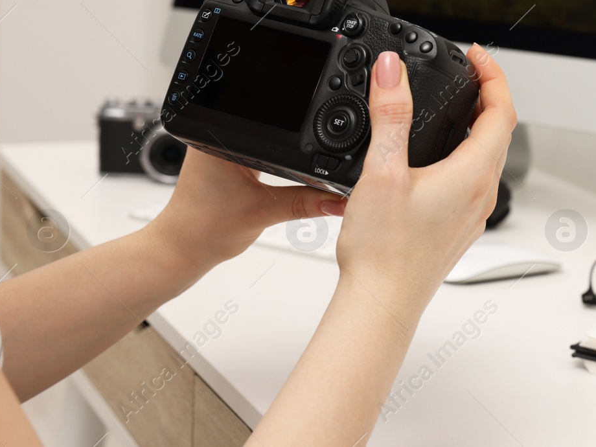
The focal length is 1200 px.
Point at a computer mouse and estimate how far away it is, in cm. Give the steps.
Position in the image: (499, 263)
Endpoints: (453, 268), (558, 260)
Size in pixels = sqrt((558 - 453)**2 + (268 - 260)**2) = 105 px
Physical size ~ 7.8 cm
Distance = focal length * physical size / size in pixels = 1200 * 7.8 / 105 = 89.1 cm
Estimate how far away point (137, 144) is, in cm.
107.4
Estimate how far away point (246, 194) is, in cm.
77.0
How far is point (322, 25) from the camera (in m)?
0.717
